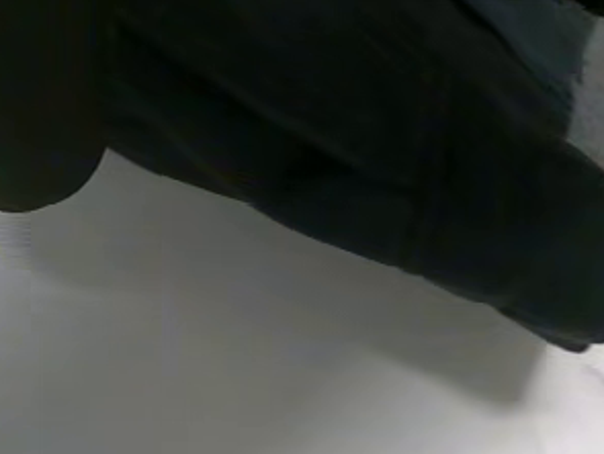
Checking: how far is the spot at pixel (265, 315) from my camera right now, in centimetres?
The camera sees the spot at pixel (265, 315) at a depth of 13.7 centimetres.
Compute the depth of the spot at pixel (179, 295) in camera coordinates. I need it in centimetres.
Looking through the camera, the spot at pixel (179, 295) is about 13.3 centimetres away.
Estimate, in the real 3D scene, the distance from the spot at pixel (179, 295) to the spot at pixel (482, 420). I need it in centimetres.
distance from the spot at pixel (179, 295) to the spot at pixel (482, 420) is roughly 5.7 centimetres
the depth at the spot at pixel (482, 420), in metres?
The range from the camera to the spot at pixel (482, 420) is 0.142 metres.
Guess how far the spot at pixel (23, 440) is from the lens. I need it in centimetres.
The spot at pixel (23, 440) appears at a camera distance of 11.4 centimetres.
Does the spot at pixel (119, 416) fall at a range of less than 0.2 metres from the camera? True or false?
true
